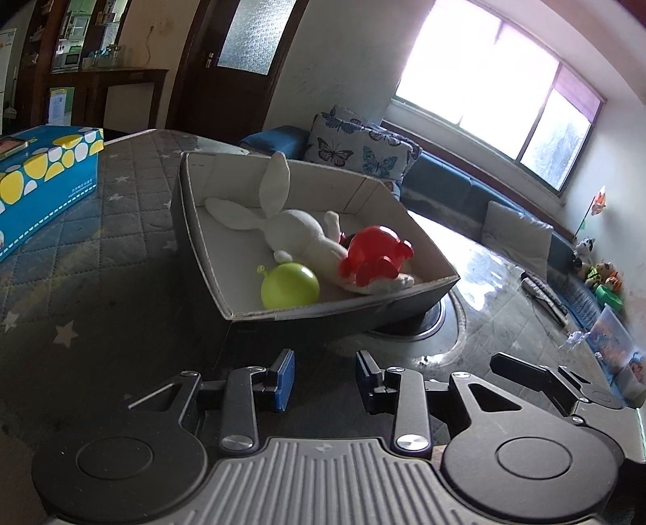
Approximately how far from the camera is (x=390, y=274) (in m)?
0.22

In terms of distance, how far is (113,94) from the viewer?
176.0 centimetres

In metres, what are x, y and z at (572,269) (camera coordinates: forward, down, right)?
(1.876, -0.144, 2.032)

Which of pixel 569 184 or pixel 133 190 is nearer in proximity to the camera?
pixel 133 190

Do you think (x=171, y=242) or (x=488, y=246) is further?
(x=488, y=246)

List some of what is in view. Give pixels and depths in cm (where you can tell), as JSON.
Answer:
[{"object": "blue tissue box", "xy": [44, 177]}, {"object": "red balloon", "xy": [374, 254], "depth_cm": 23.0}, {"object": "quilted tabletop", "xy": [121, 225], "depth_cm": 29.3}, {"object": "white plush rabbit", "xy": [290, 228], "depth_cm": 27.3}, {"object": "green balloon", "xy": [288, 286], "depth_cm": 22.6}]

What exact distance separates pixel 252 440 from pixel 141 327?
195 millimetres

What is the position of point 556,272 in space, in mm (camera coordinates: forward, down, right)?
(1911, -111, 1846)

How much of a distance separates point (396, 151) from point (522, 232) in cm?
107.9

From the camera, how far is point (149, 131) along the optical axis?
1.934ft

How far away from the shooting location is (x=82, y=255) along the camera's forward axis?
23.6 cm

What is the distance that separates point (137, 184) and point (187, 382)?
0.42 meters

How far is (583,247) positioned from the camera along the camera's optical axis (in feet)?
6.03

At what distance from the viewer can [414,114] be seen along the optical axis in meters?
2.27

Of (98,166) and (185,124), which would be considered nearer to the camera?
(98,166)

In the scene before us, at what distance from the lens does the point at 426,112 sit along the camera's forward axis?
7.504 feet

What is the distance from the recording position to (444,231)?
2.194ft

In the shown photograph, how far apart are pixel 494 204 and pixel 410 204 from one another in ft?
2.08
